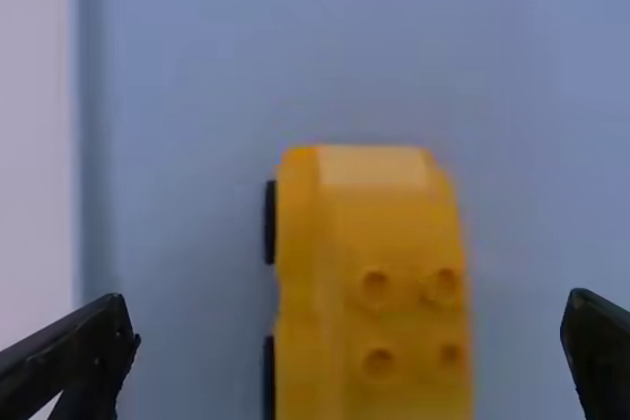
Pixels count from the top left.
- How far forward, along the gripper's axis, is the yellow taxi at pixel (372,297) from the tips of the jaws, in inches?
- 0.7 inches.
